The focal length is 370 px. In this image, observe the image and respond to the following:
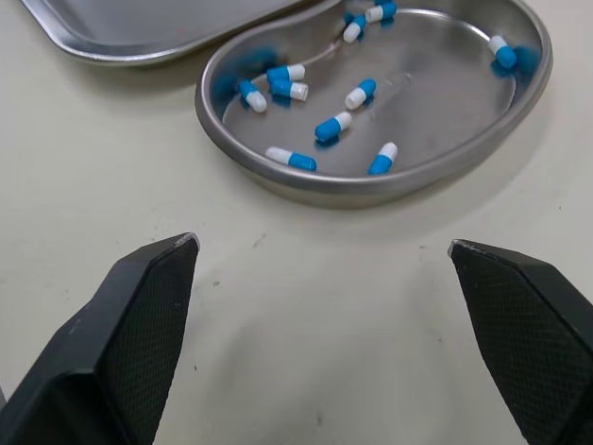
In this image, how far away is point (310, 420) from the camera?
10.7cm

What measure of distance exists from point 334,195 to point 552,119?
126mm

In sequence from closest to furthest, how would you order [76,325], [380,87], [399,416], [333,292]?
1. [76,325]
2. [399,416]
3. [333,292]
4. [380,87]

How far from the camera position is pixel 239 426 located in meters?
0.107

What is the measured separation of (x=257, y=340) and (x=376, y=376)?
0.127 feet

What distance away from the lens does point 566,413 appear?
2.39 inches

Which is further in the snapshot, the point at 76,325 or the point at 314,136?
the point at 314,136

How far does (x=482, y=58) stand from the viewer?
0.197 meters

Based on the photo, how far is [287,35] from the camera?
0.591 ft

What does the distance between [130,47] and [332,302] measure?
0.146 meters

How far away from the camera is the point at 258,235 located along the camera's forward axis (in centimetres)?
14.0

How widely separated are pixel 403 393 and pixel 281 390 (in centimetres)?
3.7

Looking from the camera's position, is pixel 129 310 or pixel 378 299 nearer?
pixel 129 310

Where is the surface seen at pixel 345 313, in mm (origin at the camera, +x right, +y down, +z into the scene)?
(16, 30, 123)

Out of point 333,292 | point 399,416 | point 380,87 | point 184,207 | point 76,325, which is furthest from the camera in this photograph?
point 380,87

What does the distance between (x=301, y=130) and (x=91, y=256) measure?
0.332 feet

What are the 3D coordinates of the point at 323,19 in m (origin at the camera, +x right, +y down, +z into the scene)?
(0.013, -0.103, 0.186)

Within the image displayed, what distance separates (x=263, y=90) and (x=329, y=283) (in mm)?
106

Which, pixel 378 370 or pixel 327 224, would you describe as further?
pixel 327 224

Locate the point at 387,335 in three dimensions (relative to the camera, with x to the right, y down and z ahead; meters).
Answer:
(0.029, 0.037, 0.119)

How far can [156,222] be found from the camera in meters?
0.145

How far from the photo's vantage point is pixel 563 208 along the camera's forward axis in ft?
0.485

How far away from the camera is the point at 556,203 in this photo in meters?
0.149
